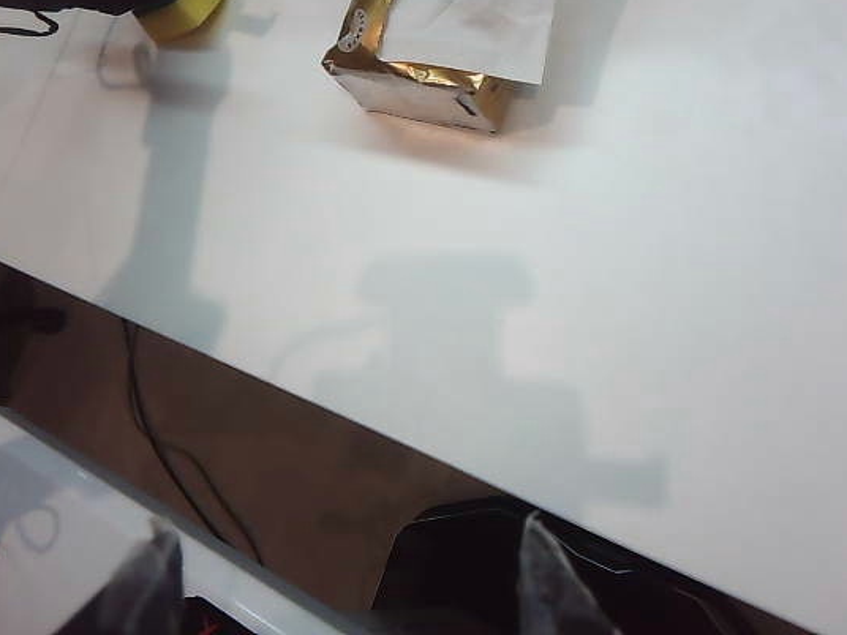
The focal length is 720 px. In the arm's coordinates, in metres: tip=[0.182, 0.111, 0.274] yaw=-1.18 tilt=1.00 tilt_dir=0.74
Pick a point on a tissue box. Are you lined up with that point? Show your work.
Tissue box: at (435, 93)
Where the gripper would land, going straight down: (685, 534)
Offset right in the picture ≈ -0.093 m
Offset up in the picture ≈ 0.212 m
Picture right, in the arm's axes = (cos(yaw), sin(yaw)) = (cos(-1.18), sin(-1.18)) = (0.381, -0.925)
Picture up, in the arm's axes = (-sin(yaw), cos(yaw)) = (0.925, 0.381)
Move = offset right × picture right + offset up × picture up = -0.093 × (0.381, -0.925) + 0.212 × (0.925, 0.381) = (0.161, 0.167) m
Goal = tip + move = (0.182, 0.111) + (0.161, 0.167) = (0.343, 0.278) m
Distance to move = √(0.161² + 0.167²) = 0.232 m
Lined up (within 0.02 m)? 0.232 ≥ 0.02, so no
